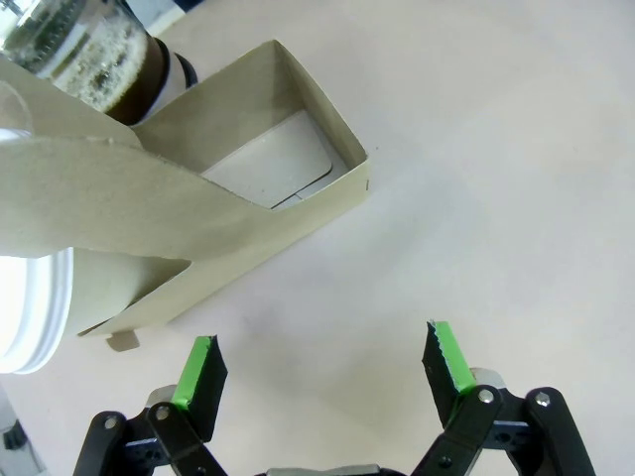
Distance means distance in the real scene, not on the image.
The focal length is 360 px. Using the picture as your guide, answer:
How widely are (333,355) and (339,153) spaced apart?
0.136m

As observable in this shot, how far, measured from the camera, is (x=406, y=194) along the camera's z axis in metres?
0.236

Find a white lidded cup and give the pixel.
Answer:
[29, 310]

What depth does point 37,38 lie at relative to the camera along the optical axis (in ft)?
0.407

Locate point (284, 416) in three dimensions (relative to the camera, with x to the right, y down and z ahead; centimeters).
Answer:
(-2.3, 12.3, 23.5)

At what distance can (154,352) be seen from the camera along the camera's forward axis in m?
0.252

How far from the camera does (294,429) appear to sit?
0.233 m

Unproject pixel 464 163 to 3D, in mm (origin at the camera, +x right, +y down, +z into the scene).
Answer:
(103, -56, 232)

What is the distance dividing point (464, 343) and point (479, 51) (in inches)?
8.74

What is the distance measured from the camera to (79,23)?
0.463 feet

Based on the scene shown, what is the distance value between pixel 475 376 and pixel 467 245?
140 millimetres

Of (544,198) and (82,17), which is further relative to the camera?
(544,198)

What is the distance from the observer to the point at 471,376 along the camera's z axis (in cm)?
10.1

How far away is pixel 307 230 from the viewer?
0.760 ft

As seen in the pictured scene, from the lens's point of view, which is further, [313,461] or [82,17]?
[313,461]

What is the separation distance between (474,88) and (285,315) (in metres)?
0.216

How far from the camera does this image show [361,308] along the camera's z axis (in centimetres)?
23.4
